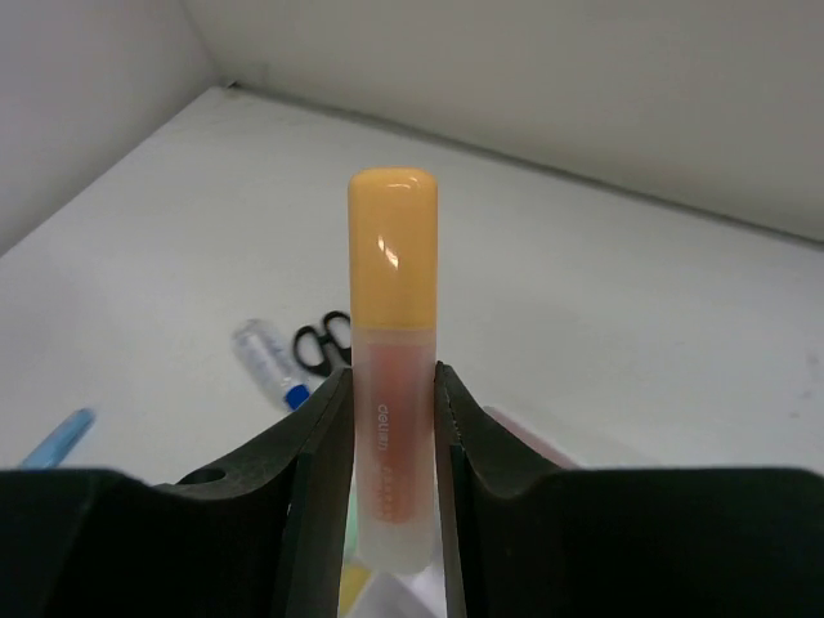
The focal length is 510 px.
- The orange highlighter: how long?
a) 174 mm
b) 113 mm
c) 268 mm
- b)
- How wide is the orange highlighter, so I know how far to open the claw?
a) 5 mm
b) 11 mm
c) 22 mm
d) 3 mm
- c)
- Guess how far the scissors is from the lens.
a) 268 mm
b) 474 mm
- b)
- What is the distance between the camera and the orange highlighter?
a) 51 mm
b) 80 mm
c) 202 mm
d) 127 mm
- d)
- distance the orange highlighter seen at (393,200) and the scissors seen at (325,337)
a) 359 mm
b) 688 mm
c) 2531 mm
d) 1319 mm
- a)
